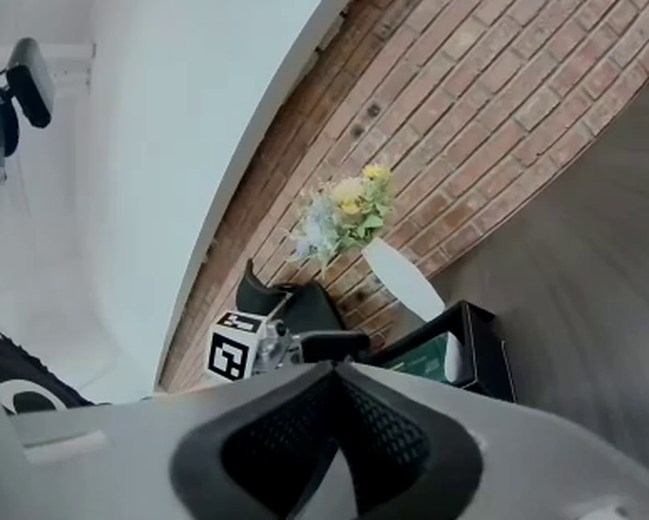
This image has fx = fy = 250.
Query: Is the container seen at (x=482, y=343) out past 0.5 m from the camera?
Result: nope
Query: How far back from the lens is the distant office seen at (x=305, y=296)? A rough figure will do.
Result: I don't see the distant office anywhere in the frame.
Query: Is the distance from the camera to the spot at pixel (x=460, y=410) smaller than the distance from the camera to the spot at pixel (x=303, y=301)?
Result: yep
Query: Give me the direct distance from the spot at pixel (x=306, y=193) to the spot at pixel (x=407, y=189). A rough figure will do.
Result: 0.31 m
